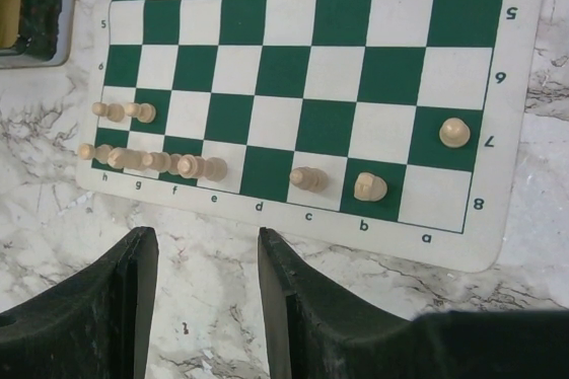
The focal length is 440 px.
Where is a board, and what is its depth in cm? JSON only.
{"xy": [303, 45], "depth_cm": 30.8}
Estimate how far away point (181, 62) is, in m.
0.355
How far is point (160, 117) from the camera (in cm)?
36.3
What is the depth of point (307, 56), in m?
0.307
